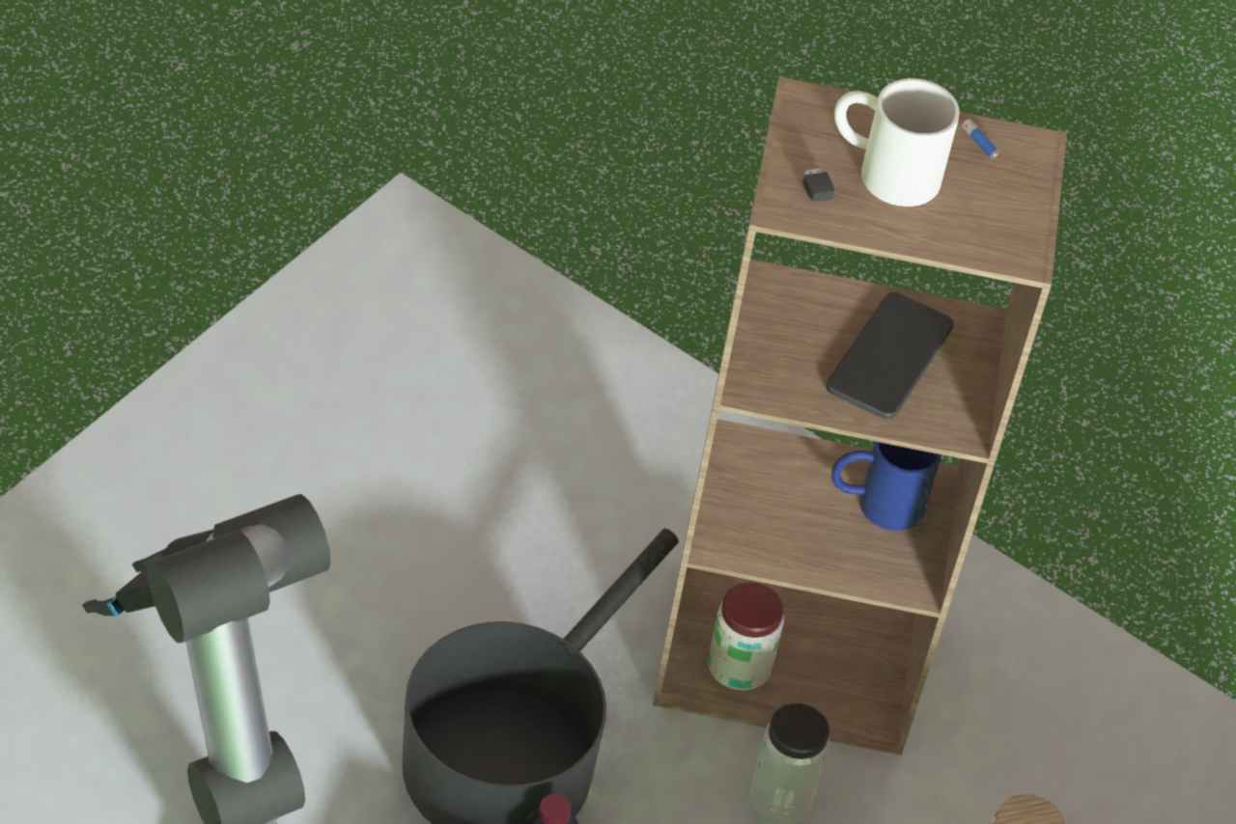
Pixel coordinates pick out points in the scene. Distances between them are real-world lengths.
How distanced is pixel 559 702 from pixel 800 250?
61.26 inches

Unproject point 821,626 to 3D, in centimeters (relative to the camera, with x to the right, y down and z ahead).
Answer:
(21.7, 23.0, 325.7)

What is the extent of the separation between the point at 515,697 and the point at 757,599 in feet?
0.89

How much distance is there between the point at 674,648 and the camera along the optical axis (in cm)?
321.7

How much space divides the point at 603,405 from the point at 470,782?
617 mm

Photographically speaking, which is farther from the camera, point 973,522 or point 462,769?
point 462,769

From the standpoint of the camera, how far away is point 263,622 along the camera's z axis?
3.19 metres

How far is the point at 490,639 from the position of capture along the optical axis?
3095 millimetres

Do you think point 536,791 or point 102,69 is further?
point 102,69

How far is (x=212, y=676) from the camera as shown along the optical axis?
2770 mm

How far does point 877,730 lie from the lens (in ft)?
10.42

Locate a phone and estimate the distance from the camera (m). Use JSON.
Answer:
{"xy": [889, 355], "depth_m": 2.861}

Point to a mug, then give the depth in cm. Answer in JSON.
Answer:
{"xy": [904, 139], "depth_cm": 260.5}

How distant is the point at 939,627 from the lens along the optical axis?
9.833ft

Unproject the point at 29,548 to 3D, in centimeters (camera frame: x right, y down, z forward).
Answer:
(-62.1, 14.4, 321.8)

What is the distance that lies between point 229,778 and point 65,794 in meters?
0.28

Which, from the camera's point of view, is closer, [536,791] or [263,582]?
[263,582]

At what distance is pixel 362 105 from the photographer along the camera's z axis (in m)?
4.66

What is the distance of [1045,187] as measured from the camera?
2697mm
